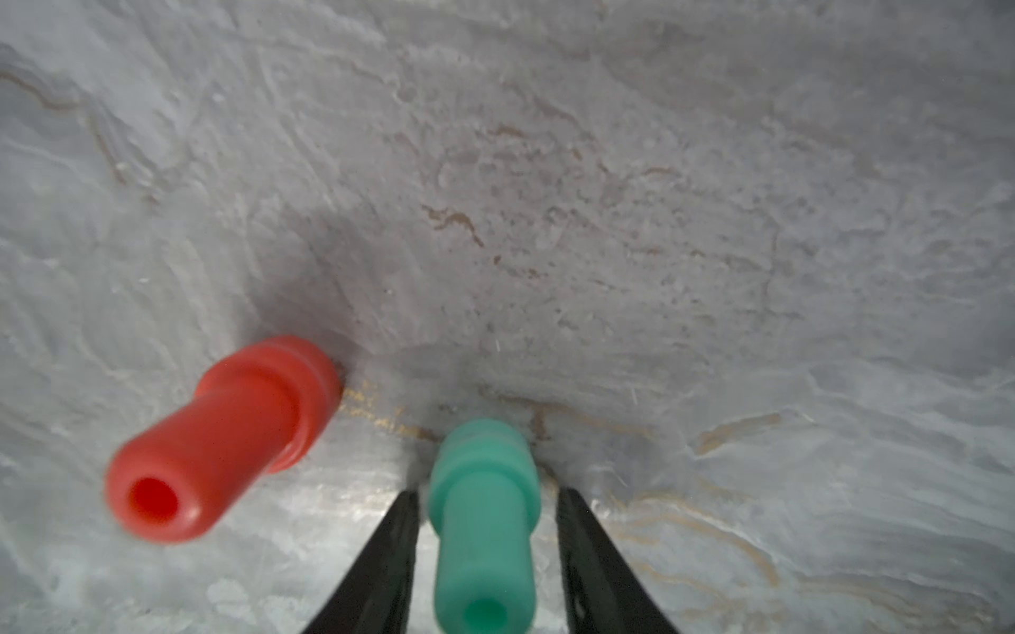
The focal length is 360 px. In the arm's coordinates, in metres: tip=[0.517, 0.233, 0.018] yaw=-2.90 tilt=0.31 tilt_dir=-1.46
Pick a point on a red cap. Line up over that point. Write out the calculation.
Red cap: pixel (258, 412)
Spot straight below the gripper: (494, 502)
Offset right in the image ≈ -0.045 m
Offset up in the image ≈ 0.036 m
Image right, in the arm's axes = (cos(yaw), sin(yaw)) = (cos(-2.90), sin(-2.90)) = (-0.971, -0.239)
Image up, in the arm's axes = (-sin(yaw), cos(yaw)) = (0.239, -0.971)
Move = offset right × image right + offset up × image up = -0.045 × (-0.971, -0.239) + 0.036 × (0.239, -0.971) = (0.052, -0.024) m
New position = tip + move = (0.517, 0.233) + (0.052, -0.024) = (0.569, 0.209) m
Distance to move = √(0.052² + (-0.024)²) = 0.057 m
Lined up before the move (within 0.02 m)? 0.057 ≥ 0.02, so no
